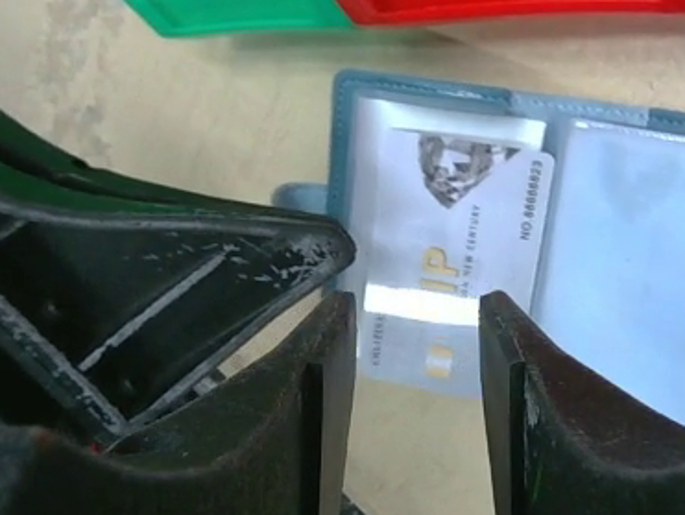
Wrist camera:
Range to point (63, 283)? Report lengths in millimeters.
From where the picture was taken, point (63, 283) is about 203 mm away.

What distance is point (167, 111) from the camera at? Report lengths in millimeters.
Point (167, 111) is at a depth of 384 mm.

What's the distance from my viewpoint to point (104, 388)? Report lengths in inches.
From where the picture was taken, point (104, 388) is about 8.0 in away.

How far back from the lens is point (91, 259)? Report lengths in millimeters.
The depth of point (91, 259) is 201 mm.

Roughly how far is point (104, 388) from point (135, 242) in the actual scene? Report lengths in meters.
In the real scene, point (104, 388) and point (135, 242) are separated by 0.040 m, point to point.

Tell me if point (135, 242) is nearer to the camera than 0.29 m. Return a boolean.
true

